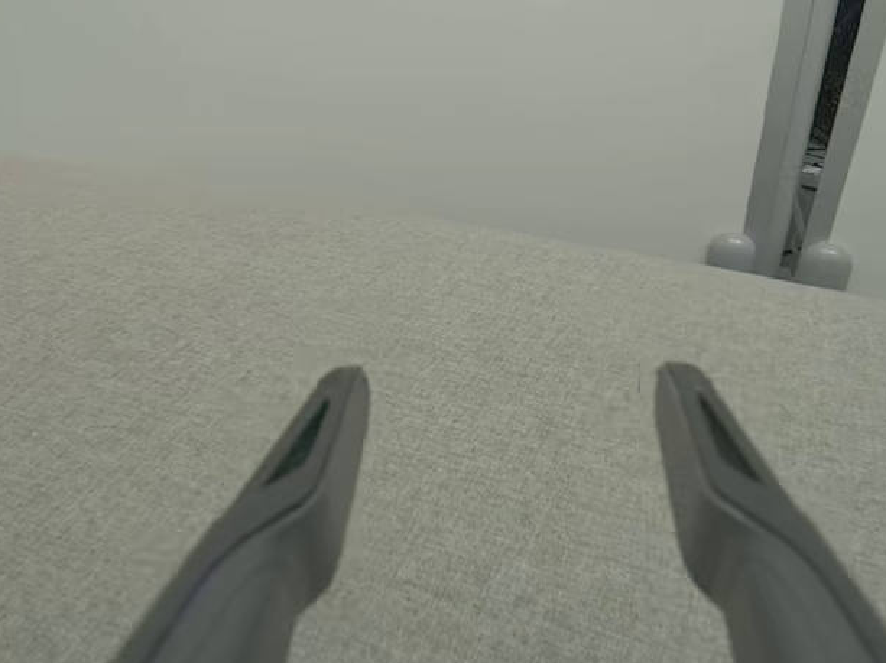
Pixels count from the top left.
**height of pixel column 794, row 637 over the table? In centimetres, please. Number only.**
8.8

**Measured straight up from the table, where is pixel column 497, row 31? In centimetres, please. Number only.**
3.1

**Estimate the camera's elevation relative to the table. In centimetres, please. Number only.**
14.9

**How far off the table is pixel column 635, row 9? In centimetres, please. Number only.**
5.3

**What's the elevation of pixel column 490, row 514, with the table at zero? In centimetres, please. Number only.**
0.0

